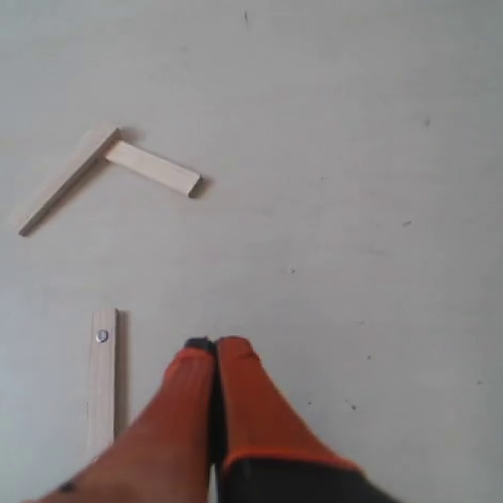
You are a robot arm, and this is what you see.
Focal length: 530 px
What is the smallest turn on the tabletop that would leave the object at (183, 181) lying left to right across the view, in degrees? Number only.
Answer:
31
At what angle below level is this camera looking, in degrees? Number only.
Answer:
62
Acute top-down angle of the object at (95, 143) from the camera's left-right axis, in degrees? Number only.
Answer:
48
